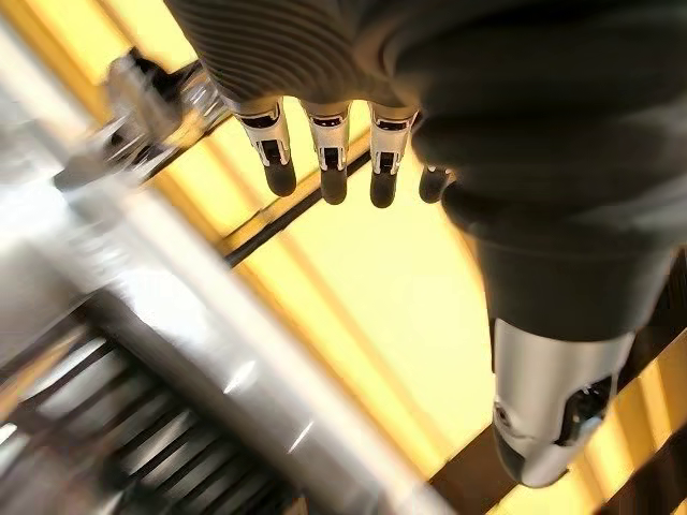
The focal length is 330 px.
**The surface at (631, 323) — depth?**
Estimated at 6.5cm.

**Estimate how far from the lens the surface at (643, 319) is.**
Somewhere near 6.6cm.

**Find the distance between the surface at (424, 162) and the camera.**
Depth: 7.0cm.

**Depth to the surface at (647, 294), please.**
It's roughly 6.2cm from the lens.

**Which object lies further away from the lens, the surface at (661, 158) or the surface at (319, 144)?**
Farther: the surface at (319, 144)

